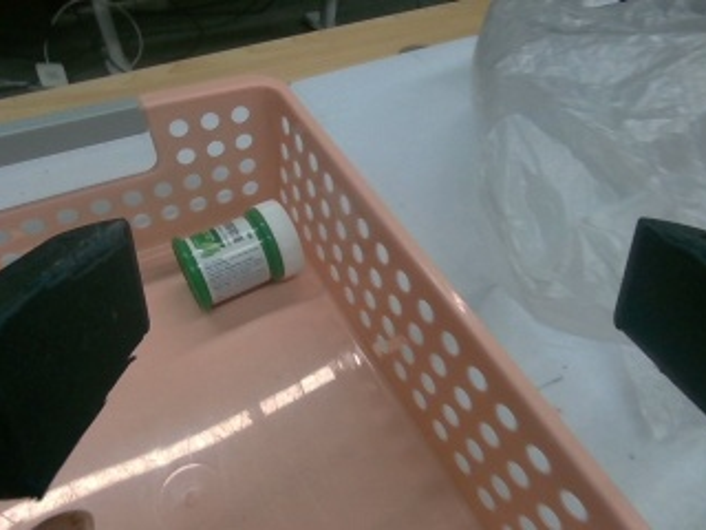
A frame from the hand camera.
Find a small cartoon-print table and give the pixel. I don't see a small cartoon-print table.
